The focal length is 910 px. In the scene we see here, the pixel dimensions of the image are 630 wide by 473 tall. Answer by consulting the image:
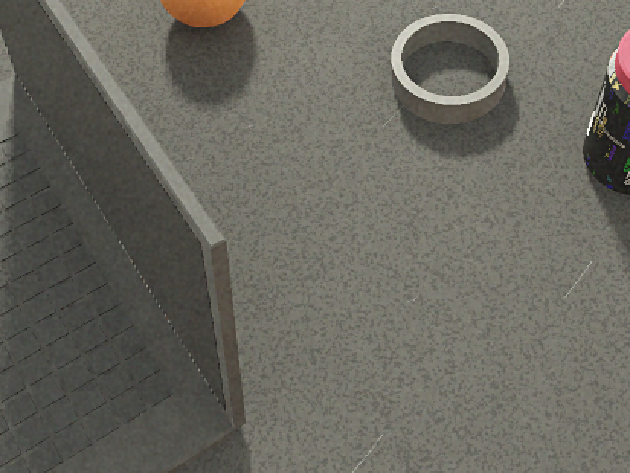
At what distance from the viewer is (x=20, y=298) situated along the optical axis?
24.83 inches

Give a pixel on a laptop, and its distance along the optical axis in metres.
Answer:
[45,292], 0.633 metres

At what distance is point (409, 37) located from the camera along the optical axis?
71.0 centimetres

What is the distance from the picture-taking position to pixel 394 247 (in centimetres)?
64.5

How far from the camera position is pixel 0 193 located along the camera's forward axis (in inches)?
26.54

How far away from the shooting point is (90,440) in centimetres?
58.0

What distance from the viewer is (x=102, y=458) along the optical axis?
1.881ft

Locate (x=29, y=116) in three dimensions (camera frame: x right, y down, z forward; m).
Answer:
(-0.216, -0.091, 0.708)

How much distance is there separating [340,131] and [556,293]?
204 mm

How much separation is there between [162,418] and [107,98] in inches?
8.90

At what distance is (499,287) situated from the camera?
624 mm

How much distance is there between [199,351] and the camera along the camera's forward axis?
0.56 metres

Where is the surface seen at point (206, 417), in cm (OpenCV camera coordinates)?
(-6.7, 11.3, 58.1)
